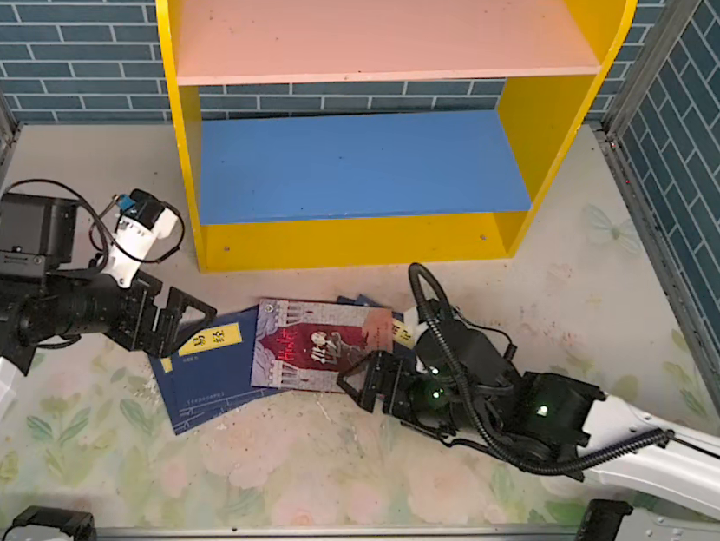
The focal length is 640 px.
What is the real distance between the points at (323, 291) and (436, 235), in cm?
21.9
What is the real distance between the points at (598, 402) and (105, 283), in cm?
46.5
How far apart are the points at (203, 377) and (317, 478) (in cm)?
20.6
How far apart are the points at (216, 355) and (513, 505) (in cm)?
43.6
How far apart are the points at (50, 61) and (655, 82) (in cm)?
110.8
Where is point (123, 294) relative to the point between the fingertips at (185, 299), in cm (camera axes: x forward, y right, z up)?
-9.1, -4.6, 2.1
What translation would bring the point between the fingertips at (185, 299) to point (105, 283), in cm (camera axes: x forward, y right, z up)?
-9.8, -6.1, 3.3
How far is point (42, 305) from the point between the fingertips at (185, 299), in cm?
21.8
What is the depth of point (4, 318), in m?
0.475
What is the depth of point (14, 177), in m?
1.187
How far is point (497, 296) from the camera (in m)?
1.010
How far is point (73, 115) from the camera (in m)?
1.274
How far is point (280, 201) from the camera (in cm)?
92.5
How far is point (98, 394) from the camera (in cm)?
90.7
